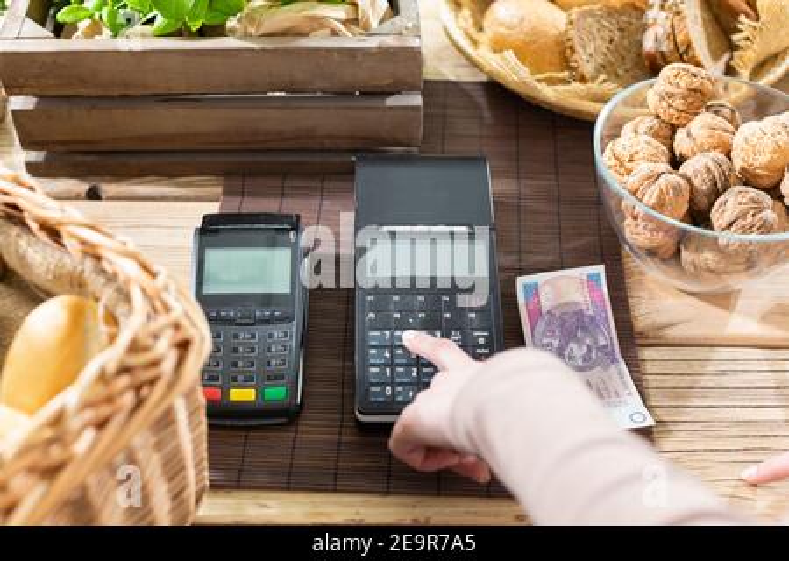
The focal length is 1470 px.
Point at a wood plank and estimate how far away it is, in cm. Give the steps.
Location: (216, 121)
Opposite edges: (16, 125), (419, 121)
Size in the image = √((419 − 16)² + (125 − 121)²) = 403 px
True size ≈ 29.3 cm
Distance = focal length × true size / size in the image = 1470 × 29.3 / 403 = 106.9 cm
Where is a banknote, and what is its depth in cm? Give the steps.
Location: (581, 335)
Opposite edges: (540, 274), (642, 426)
Size in the image = √((642 − 540)² + (426 − 274)²) = 183 px
True size ≈ 12.2 cm
Distance = focal length × true size / size in the image = 1470 × 12.2 / 183 = 98.0 cm
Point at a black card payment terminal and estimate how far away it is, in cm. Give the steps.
Location: (421, 272)
Opposite edges: (393, 419), (439, 156)
Size in the image = √((439 − 393)² + (419 − 156)²) = 267 px
True size ≈ 17.7 cm
Distance = focal length × true size / size in the image = 1470 × 17.7 / 267 = 97.4 cm
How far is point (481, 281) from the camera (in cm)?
96.9
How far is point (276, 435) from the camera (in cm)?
93.1
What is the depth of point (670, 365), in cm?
98.0
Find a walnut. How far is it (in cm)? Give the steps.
Location: (633, 155)
Opposite edges: (604, 160), (665, 148)
Size in the image = √((665 − 604)² + (160 − 148)²) = 62 px
True size ≈ 4.2 cm
Distance = focal length × true size / size in the image = 1470 × 4.2 / 62 = 99.6 cm
